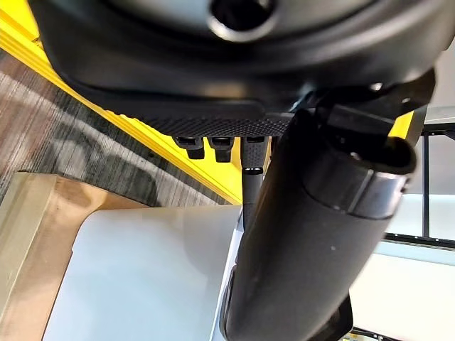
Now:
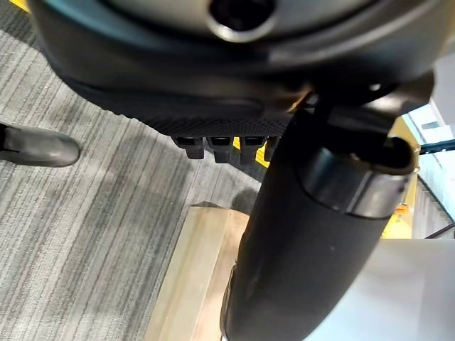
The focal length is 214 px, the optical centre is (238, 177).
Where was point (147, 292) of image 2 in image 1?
out of view
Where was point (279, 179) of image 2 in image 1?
on the gripper
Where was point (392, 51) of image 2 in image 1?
on the gripper
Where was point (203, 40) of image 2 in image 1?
on the gripper
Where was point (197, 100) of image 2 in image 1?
on the gripper
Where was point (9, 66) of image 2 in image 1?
out of view
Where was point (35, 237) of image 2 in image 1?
out of view
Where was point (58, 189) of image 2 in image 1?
out of view
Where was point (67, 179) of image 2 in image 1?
out of view
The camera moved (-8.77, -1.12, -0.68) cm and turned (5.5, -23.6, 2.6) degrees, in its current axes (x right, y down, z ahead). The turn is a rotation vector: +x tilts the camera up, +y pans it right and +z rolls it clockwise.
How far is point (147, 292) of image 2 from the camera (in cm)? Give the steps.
Same point in image 1: out of view, so can't triangulate
Depth ≈ 48.9 cm
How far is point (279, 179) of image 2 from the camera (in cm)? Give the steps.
Same point in image 1: it moves with the camera, so can't triangulate
Depth ≈ 6.6 cm
